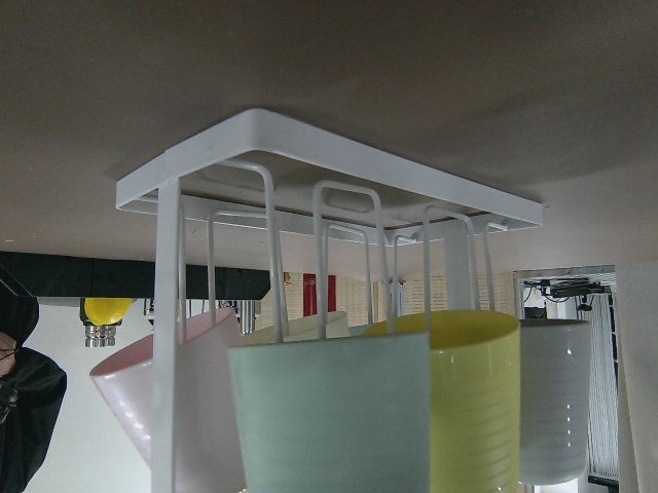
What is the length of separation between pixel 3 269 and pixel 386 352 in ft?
1.689

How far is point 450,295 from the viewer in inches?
13.92

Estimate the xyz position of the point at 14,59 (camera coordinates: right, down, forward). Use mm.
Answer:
(-86, -52, 129)

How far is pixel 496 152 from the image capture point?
0.210 meters

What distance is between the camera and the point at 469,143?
197mm

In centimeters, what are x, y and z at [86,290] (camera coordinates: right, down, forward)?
(-28.6, 4.8, 56.3)

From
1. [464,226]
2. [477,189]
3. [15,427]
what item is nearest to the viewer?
[477,189]

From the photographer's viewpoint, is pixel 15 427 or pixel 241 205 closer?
pixel 241 205

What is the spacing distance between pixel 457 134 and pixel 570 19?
7.5 centimetres

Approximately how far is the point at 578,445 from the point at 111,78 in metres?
0.266

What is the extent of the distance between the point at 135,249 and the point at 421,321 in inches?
13.59

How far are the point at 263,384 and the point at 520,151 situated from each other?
147mm

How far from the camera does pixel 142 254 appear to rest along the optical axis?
54.2 cm

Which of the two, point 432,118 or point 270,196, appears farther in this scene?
point 270,196

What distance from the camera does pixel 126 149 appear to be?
0.202 metres

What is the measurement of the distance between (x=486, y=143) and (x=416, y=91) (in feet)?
0.196

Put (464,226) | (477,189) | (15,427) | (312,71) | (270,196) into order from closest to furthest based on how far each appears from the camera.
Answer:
(312,71) < (270,196) < (477,189) < (464,226) < (15,427)

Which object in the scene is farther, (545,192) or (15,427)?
(15,427)

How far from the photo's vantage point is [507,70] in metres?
0.138

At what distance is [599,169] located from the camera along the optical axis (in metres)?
0.238

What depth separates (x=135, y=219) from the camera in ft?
1.140

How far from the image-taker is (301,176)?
0.245 m

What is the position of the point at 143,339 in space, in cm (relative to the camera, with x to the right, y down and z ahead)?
(-10.7, 5.2, 27.5)
